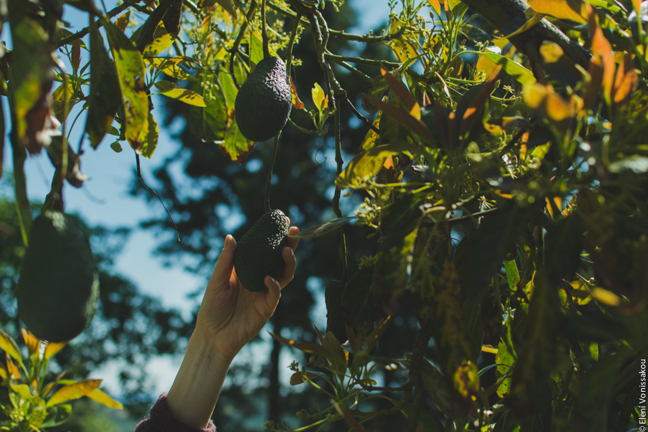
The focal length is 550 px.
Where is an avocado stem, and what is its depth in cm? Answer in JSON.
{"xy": [270, 175], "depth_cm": 70.6}
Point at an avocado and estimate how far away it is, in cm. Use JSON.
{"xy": [57, 278], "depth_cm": 46.9}
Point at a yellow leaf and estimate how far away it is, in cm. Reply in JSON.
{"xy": [73, 392], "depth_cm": 76.0}
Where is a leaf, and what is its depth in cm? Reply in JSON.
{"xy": [30, 79], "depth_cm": 37.8}
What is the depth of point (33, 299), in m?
0.469
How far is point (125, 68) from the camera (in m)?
0.510
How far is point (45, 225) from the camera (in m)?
0.472
